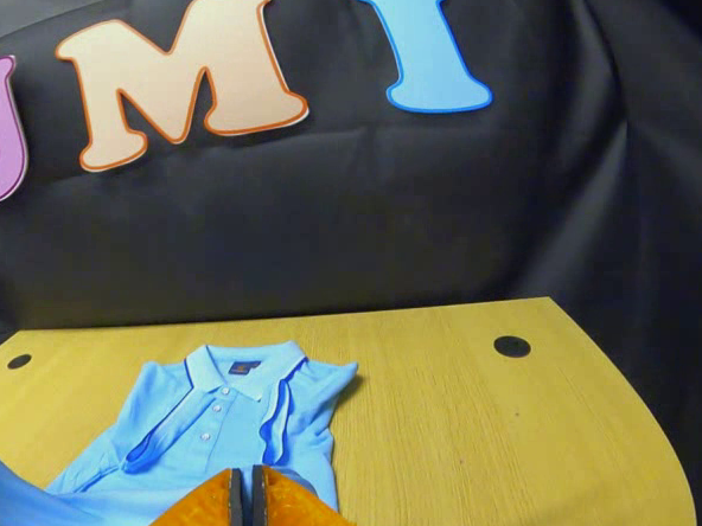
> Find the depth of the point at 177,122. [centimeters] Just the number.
47.3
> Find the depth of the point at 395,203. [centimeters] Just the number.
56.7
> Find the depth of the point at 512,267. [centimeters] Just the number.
64.5
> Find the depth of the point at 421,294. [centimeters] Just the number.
62.9
